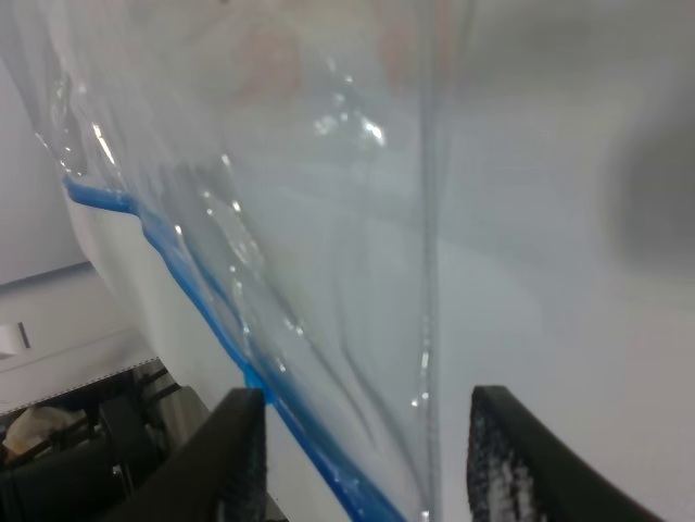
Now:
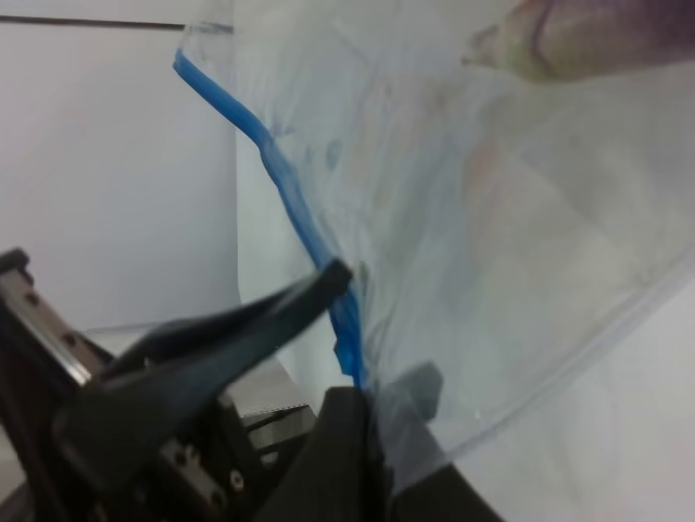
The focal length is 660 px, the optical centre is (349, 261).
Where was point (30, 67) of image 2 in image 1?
out of view
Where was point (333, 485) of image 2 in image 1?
on the gripper
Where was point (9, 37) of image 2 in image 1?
out of view
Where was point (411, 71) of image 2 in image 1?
out of view
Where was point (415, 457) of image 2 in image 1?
on the gripper
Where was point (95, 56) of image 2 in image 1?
out of view
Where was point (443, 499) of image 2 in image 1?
on the gripper
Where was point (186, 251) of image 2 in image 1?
[9, 207]
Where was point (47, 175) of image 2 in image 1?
out of view
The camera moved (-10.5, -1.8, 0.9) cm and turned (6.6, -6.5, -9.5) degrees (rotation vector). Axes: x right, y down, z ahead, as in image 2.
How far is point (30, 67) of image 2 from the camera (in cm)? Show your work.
In image 1: out of view, so can't triangulate
Estimated depth ≈ 74.5 cm
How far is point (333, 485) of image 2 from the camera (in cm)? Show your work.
In image 1: it moves with the camera, so can't triangulate
Estimated depth ≈ 8.5 cm
